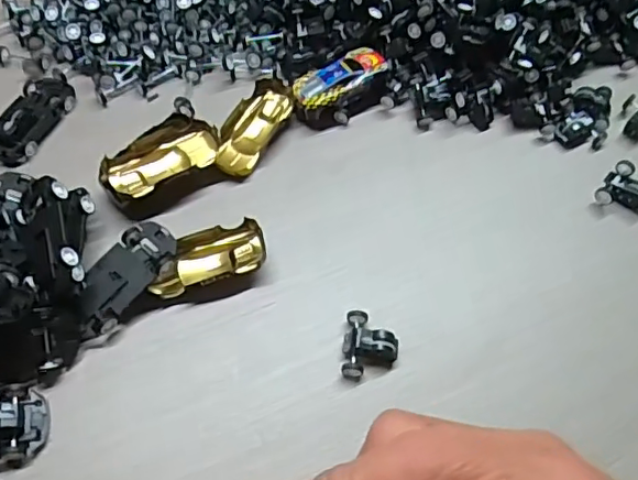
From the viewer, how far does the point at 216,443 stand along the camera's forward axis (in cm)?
28.0

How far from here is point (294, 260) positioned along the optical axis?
0.33 m

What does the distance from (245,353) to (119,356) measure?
61 mm

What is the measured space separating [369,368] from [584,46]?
0.886ft

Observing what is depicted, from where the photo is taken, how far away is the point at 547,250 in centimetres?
34.9

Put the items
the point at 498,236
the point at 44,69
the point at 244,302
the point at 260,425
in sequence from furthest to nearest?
1. the point at 44,69
2. the point at 498,236
3. the point at 244,302
4. the point at 260,425

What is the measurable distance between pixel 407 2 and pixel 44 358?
0.29 meters

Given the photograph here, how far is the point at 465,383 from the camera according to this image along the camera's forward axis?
30.3cm

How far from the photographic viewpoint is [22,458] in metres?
0.27

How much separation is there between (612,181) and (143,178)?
0.891 ft

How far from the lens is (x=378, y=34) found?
0.39m

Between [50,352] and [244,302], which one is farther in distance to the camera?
[244,302]

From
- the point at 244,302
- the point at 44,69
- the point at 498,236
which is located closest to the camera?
the point at 244,302

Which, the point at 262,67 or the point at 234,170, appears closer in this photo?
the point at 234,170

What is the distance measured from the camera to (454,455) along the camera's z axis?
16.7 cm

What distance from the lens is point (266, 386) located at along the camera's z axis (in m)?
0.29

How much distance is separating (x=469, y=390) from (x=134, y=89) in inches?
10.44

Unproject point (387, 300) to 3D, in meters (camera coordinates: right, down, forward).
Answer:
(0.036, 0.031, 0.318)

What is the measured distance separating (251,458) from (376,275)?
4.37 inches

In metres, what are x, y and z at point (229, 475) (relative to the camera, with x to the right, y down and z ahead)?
(-0.040, 0.105, 0.274)

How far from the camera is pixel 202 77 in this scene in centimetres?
39.6

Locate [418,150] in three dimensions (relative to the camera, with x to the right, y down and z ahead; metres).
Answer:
(0.061, -0.055, 0.376)

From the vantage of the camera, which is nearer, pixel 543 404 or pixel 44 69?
pixel 543 404
